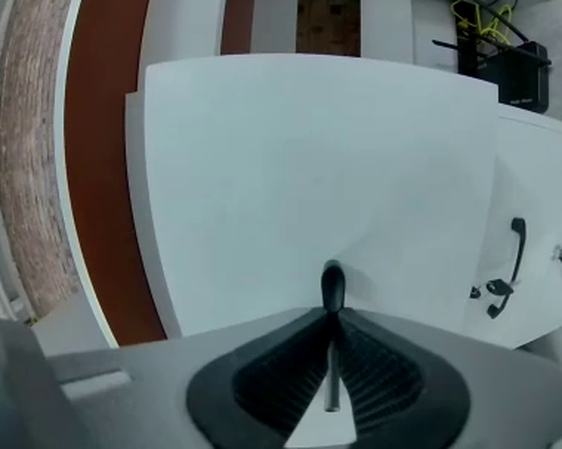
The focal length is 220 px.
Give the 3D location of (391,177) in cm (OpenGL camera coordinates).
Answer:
(4.8, 2.0, -8.8)

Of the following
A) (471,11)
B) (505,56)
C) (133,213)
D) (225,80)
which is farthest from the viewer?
(471,11)

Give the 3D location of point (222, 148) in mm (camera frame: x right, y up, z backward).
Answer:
(-30, 38, -110)

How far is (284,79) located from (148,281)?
0.219 m

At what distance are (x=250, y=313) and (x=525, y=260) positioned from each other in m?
0.281

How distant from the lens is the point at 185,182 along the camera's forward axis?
118 mm

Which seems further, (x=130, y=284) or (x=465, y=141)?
(x=130, y=284)

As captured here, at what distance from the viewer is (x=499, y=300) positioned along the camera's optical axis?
0.552 feet

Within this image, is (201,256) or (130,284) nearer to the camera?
(201,256)

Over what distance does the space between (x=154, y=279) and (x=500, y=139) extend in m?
0.344

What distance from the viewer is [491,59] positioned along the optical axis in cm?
35.6

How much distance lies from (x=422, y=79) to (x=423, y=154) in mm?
34

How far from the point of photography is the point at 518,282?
0.468 ft

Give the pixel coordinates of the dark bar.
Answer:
(330, 285)

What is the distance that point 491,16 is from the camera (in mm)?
312

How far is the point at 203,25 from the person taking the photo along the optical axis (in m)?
0.150

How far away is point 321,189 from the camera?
3.71 inches

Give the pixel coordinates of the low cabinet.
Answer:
(555, 235)

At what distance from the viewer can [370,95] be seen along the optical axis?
79 mm
